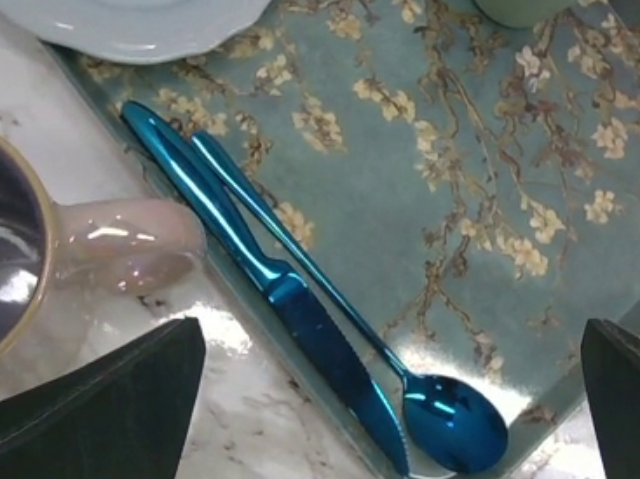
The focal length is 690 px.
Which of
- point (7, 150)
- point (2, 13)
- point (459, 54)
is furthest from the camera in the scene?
point (459, 54)

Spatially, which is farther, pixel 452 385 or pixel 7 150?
pixel 452 385

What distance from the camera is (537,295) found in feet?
1.16

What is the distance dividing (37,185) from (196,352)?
87 millimetres

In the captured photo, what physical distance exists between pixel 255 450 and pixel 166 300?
79 millimetres

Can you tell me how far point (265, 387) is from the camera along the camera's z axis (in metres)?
0.32

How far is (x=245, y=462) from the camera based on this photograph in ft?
1.03

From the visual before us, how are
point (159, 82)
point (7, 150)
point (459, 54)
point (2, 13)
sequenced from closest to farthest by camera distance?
point (7, 150)
point (2, 13)
point (159, 82)
point (459, 54)

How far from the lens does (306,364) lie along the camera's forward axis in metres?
0.32

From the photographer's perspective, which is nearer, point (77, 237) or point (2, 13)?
point (77, 237)

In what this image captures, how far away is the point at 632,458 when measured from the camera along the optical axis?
0.11 m

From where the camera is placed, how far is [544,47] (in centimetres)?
38.9

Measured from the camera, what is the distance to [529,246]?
359 millimetres

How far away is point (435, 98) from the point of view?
365 mm

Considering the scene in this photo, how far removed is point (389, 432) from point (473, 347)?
0.203 feet

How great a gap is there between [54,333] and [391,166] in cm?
17.3

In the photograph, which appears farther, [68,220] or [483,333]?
[483,333]

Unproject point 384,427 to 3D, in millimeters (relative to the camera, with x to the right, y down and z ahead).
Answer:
(31, 89, 319)

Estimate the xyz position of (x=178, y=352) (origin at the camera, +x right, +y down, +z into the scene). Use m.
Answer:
(-0.028, 0.023, 0.142)

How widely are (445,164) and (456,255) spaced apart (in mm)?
49

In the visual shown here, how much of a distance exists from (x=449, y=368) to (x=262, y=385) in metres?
0.09

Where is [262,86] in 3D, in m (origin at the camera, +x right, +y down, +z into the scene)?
(-0.028, -0.076, 0.347)

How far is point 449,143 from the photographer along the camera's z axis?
0.36 metres
